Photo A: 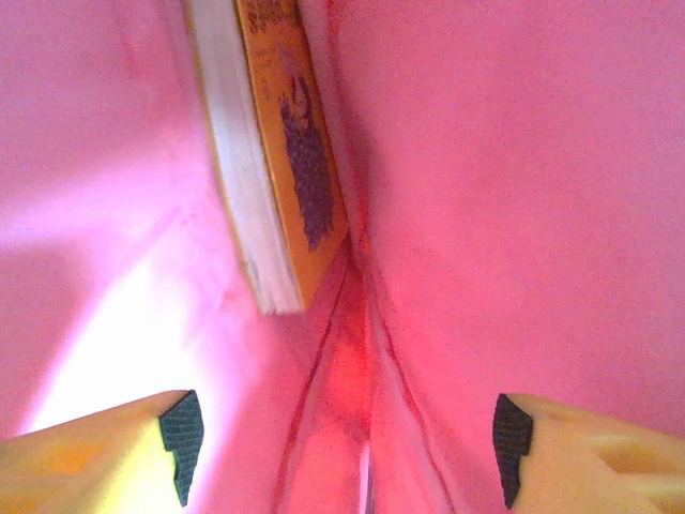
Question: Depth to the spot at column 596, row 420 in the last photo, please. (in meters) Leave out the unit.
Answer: 0.077

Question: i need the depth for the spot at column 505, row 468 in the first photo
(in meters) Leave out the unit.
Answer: 0.088

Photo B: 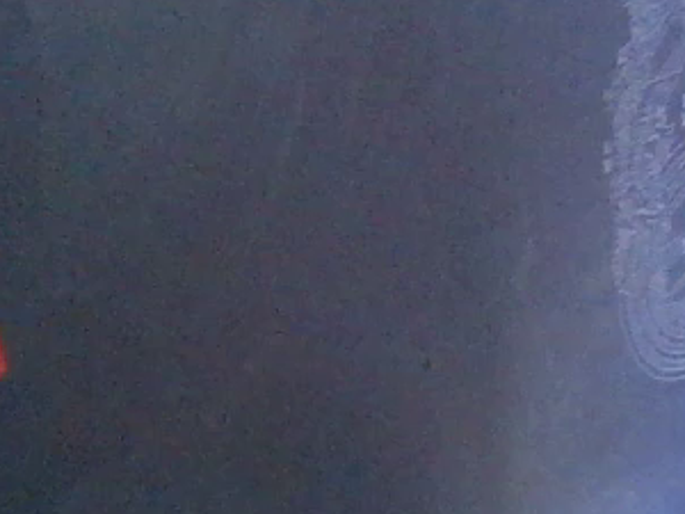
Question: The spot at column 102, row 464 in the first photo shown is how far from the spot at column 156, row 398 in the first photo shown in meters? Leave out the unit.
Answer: 0.024

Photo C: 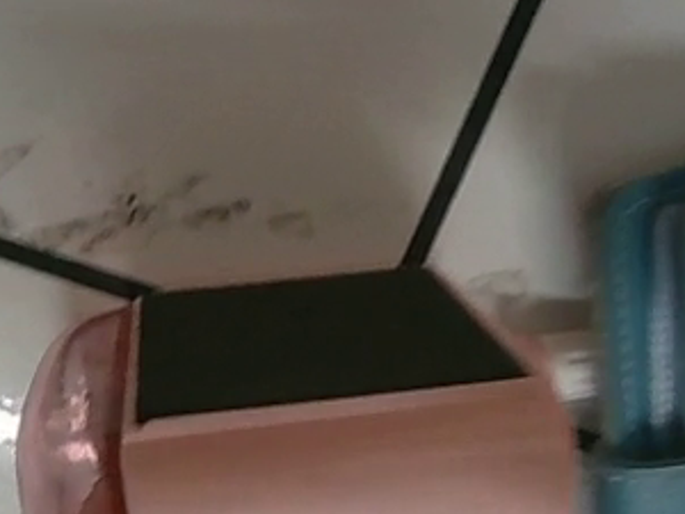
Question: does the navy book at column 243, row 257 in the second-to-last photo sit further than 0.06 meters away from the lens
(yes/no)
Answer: Yes

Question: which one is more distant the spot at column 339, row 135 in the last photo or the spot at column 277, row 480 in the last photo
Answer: spot at column 339, row 135 in the last photo

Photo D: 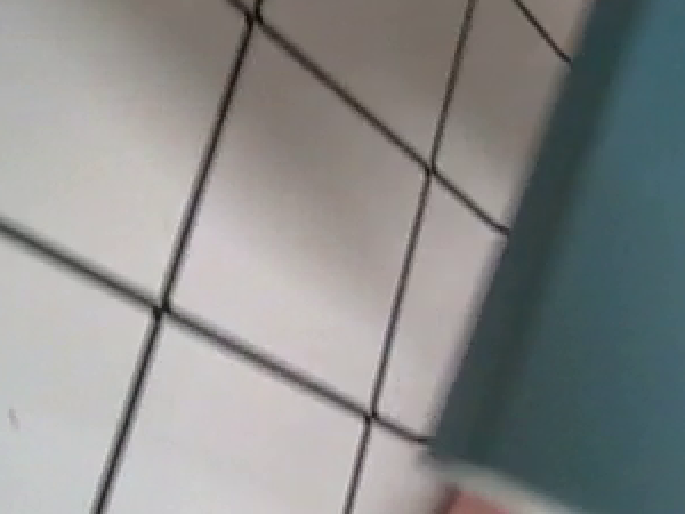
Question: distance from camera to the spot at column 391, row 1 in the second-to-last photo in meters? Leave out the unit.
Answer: 0.136

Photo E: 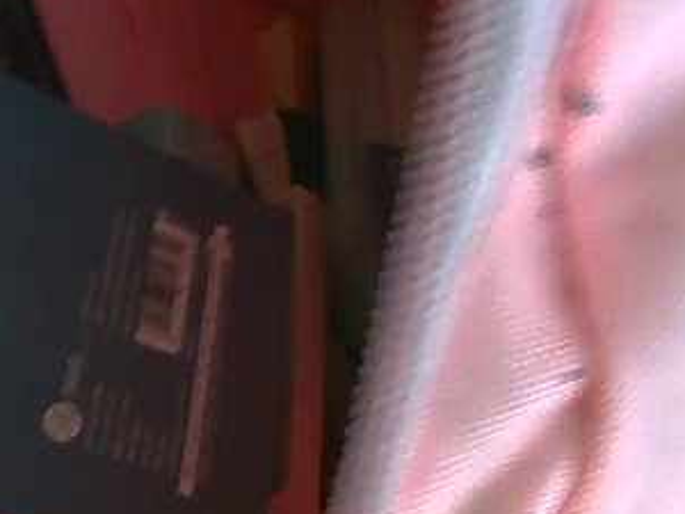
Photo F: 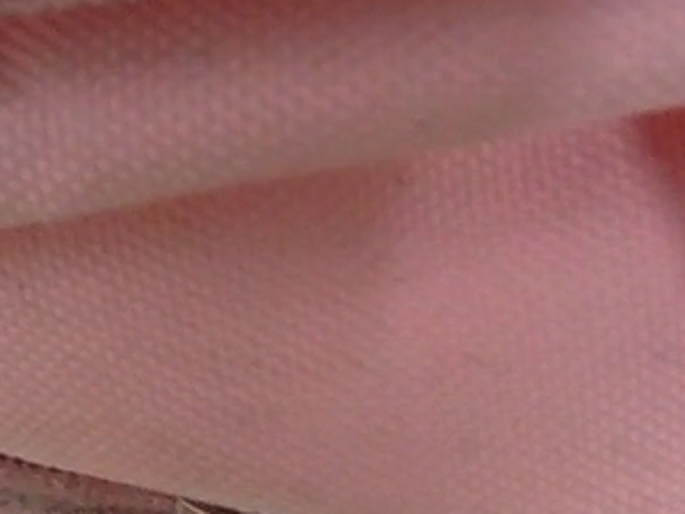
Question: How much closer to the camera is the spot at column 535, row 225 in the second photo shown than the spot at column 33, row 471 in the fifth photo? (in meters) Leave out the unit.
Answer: 0.053

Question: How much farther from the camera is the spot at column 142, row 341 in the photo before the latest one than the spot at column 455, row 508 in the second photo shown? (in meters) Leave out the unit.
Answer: 0.079

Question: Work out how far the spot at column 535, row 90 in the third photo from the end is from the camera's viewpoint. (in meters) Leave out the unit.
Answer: 0.421

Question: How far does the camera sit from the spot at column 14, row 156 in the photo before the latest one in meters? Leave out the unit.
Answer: 0.179

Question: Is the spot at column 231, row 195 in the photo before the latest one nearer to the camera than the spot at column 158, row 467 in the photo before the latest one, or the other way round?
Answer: spot at column 158, row 467 in the photo before the latest one

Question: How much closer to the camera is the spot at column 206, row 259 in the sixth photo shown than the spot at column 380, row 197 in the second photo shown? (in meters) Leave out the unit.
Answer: 0.030

